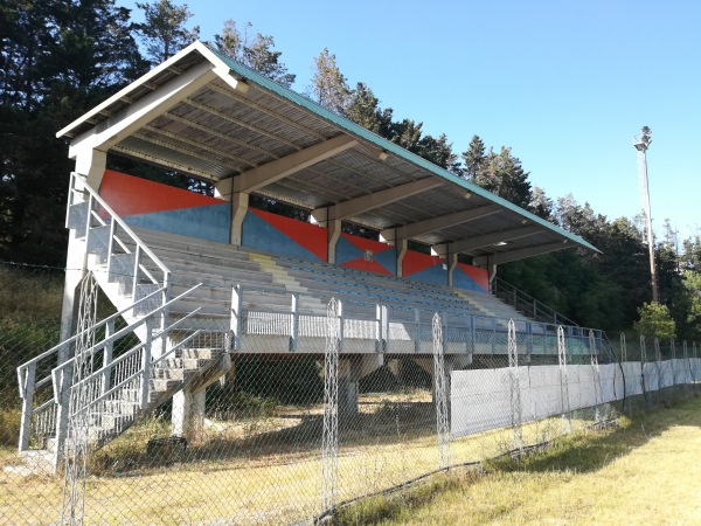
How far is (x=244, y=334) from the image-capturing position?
393 inches

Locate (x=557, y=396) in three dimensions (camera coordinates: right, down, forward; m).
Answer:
(4.18, 2.70, 11.18)

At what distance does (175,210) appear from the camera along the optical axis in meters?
16.4

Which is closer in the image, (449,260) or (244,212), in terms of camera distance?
(244,212)

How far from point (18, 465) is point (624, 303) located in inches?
2504

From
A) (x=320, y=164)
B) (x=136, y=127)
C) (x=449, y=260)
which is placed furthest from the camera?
(x=449, y=260)

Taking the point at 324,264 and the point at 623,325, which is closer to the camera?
the point at 324,264

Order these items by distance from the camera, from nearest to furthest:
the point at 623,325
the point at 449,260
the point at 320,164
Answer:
the point at 320,164
the point at 449,260
the point at 623,325

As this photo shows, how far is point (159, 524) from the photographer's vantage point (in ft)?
19.2

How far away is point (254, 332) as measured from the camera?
1016 cm

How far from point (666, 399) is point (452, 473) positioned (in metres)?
14.8

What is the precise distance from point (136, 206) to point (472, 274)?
784 inches

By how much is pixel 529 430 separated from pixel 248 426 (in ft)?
21.4

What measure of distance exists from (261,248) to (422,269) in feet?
34.2

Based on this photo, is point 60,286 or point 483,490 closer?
point 483,490

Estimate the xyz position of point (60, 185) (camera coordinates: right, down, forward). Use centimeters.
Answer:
(-1189, -318, 2272)

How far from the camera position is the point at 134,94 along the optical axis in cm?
1307

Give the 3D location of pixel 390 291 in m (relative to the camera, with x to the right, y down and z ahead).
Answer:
(1.52, 1.08, 20.91)

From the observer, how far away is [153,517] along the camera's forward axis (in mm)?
6172

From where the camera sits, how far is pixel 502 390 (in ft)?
30.1

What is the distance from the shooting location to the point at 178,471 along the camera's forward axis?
8469mm

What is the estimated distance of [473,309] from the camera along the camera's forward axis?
84.0ft

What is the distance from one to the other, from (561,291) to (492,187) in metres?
12.6
